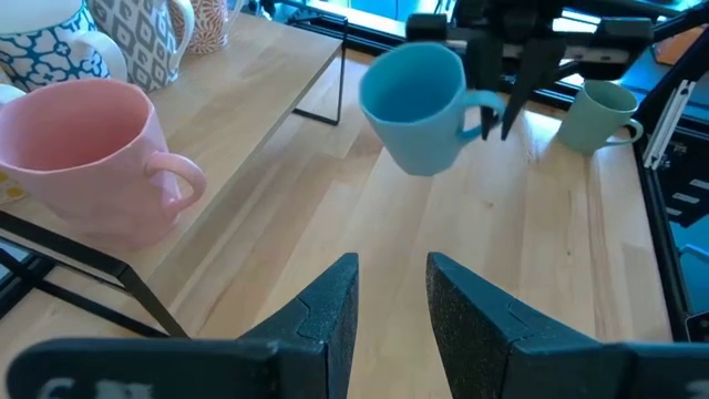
The mug at pixel 419,105 - right of the hand or not?
Answer: yes
How far vertically does the mug at pixel 419,105 sit from the gripper's forward line, in the gripper's own frame (centimeters)?
Answer: The gripper-frame vertical offset from the gripper line to the mug at pixel 419,105 comes out to 2.7 centimetres up.
